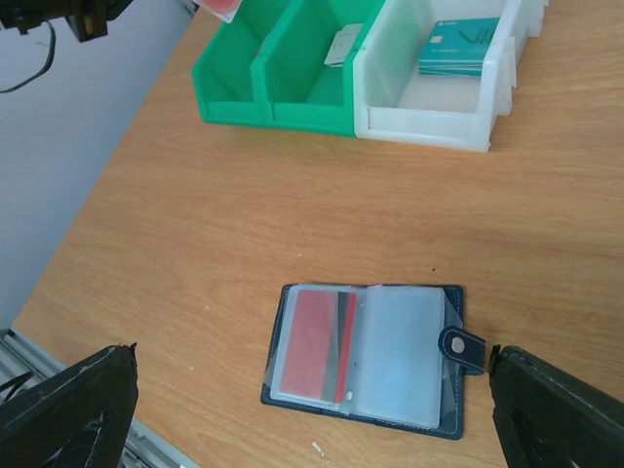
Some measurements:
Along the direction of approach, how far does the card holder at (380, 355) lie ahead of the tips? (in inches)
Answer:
approx. 5.6 inches
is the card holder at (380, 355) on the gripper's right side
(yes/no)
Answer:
yes
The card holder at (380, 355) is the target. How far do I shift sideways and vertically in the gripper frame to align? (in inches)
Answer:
right: 2.0 inches, then down: 5.2 inches
